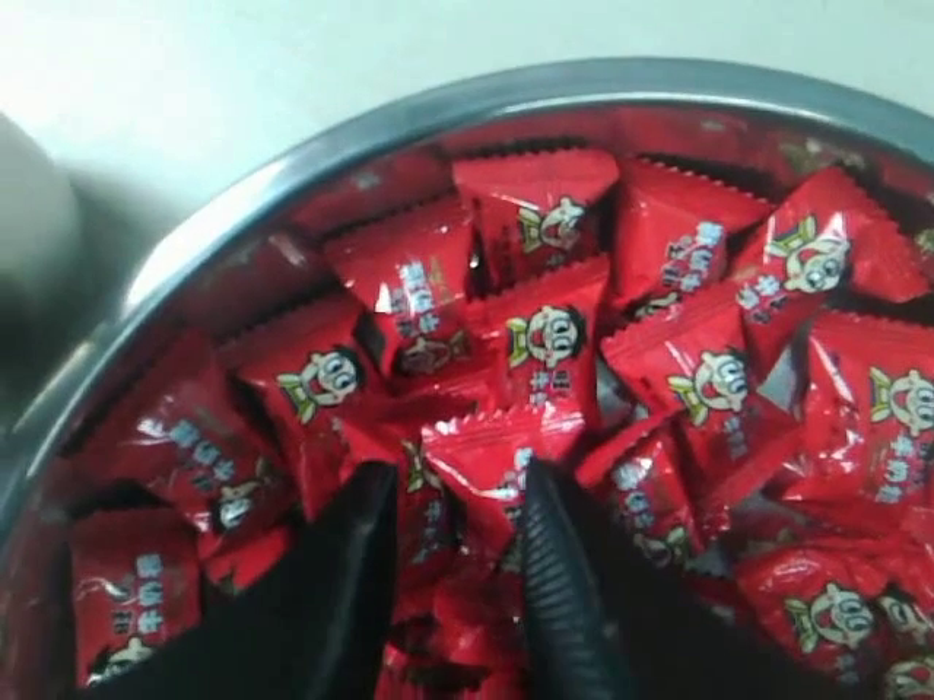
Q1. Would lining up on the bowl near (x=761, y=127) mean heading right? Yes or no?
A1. Yes

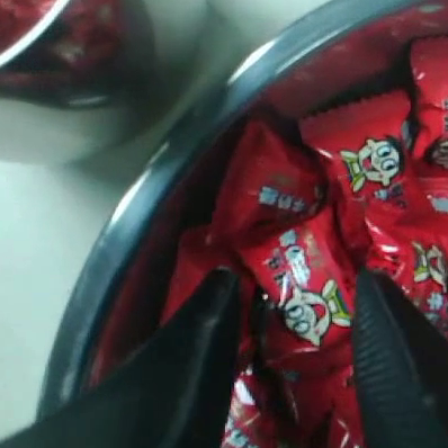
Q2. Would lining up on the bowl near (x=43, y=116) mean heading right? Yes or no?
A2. No

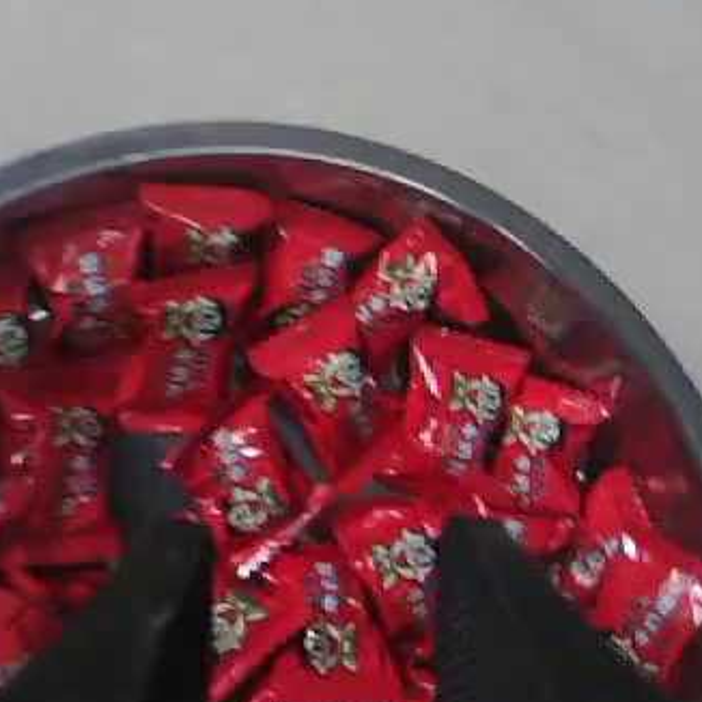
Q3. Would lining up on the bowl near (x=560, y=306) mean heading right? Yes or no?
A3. Yes

